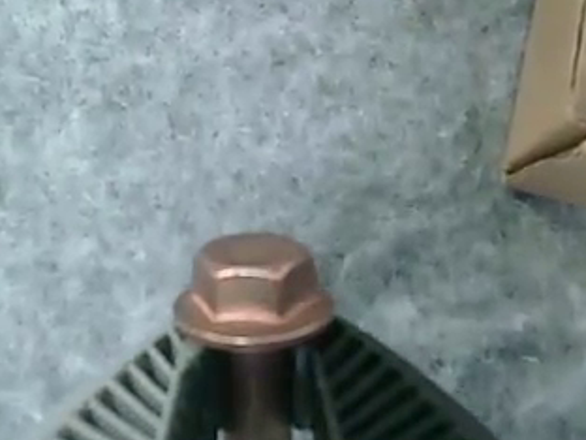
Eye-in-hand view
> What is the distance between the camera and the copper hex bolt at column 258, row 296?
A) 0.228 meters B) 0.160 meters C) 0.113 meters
C
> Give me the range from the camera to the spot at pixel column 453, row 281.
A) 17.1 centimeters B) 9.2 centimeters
A
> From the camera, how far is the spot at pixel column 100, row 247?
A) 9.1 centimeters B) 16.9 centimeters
B
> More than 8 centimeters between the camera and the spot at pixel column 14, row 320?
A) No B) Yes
B
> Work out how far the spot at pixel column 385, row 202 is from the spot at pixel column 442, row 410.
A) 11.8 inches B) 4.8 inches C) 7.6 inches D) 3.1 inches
D
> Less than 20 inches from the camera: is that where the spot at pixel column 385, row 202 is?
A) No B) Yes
B
